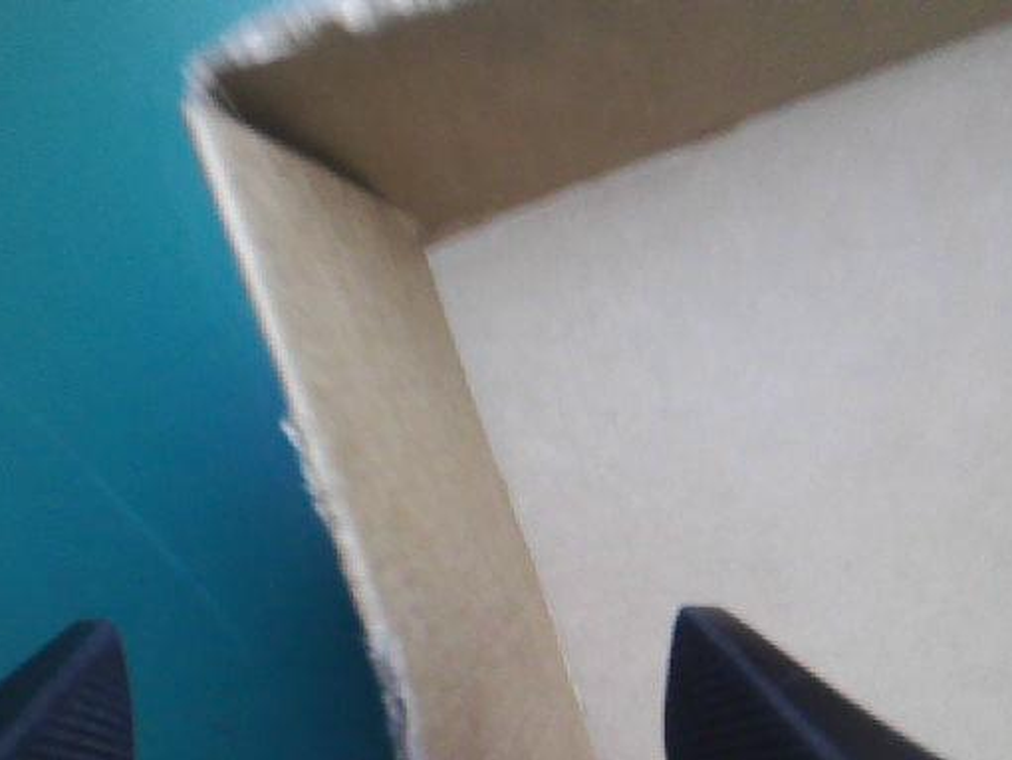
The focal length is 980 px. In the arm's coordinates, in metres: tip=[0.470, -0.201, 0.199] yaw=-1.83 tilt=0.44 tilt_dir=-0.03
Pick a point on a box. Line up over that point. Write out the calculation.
Box: at (641, 292)
Where the gripper would land: (407, 673)
Error right in the picture ≈ 0.047 m
Error up in the picture ≈ 0.068 m
Picture right, in the arm's axes = (cos(yaw), sin(yaw)) = (cos(-1.83), sin(-1.83)) = (-0.256, -0.967)
Picture up, in the arm's axes = (-sin(yaw), cos(yaw)) = (0.967, -0.256)
Move = error right × picture right + error up × picture up = 0.047 × (-0.256, -0.967) + 0.068 × (0.967, -0.256) = (0.054, -0.063) m
New position = tip + move = (0.470, -0.201) + (0.054, -0.063) = (0.524, -0.264) m
Distance to move = √(0.054² + (-0.063)²) = 0.083 m
Already lined up (within 0.02 m)? 0.083 ≥ 0.02, so no
